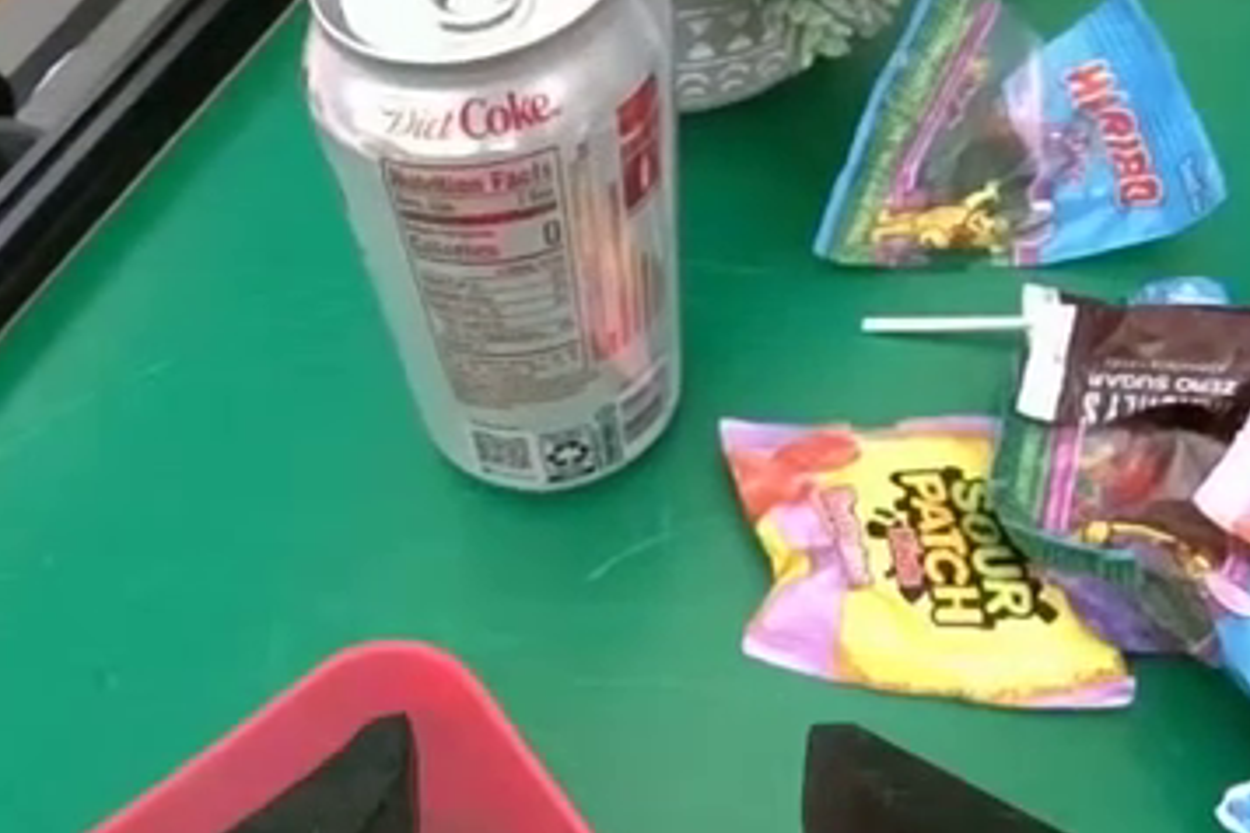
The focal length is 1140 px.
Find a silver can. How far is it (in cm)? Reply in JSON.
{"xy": [488, 43], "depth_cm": 17.5}
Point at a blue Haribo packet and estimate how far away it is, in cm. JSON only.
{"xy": [1034, 162], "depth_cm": 28.5}
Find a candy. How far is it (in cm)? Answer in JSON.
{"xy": [908, 607], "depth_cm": 23.2}
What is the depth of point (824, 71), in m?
0.33
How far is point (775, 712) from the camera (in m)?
0.24
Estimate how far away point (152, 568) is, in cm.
28.8
